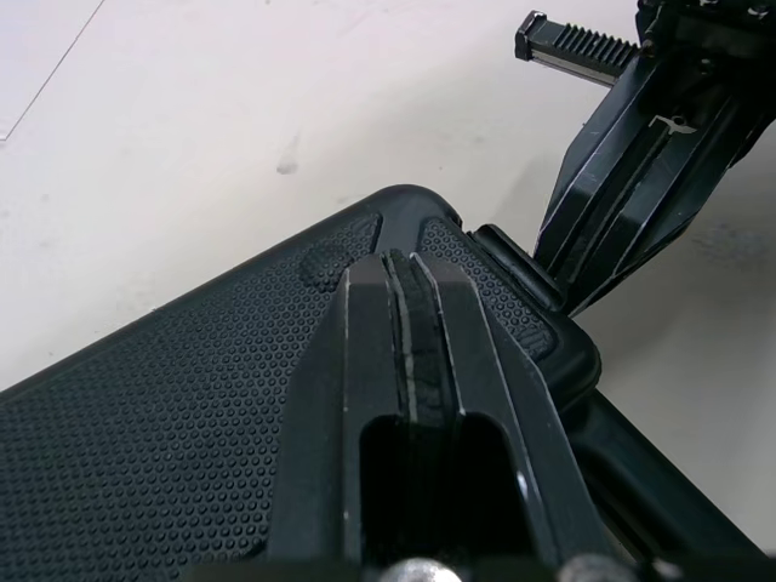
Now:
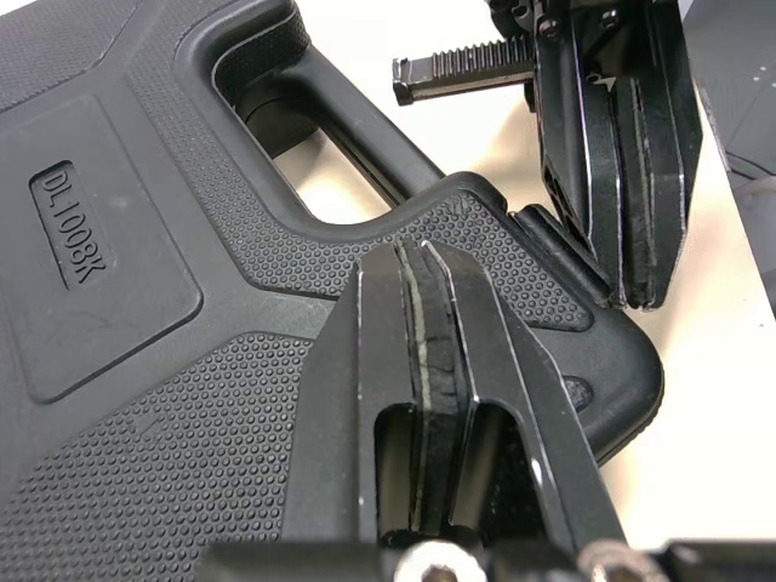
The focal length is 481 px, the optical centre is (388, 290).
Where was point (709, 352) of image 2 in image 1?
out of view
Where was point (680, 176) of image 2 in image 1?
moved
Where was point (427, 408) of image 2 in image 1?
moved
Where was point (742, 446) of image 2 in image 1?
out of view
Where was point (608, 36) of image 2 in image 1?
moved
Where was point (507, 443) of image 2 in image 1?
on the gripper
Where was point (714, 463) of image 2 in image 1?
out of view
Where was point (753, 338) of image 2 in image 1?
out of view
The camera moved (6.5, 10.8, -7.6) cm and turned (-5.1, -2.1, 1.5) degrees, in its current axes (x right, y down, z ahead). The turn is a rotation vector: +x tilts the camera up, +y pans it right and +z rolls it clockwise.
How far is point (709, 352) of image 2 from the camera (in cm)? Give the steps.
Same point in image 1: out of view, so can't triangulate
Depth by eye ≈ 14.2 cm
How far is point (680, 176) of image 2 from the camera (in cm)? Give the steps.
Same point in image 1: it moved, so can't triangulate
Depth by eye ≈ 11.0 cm
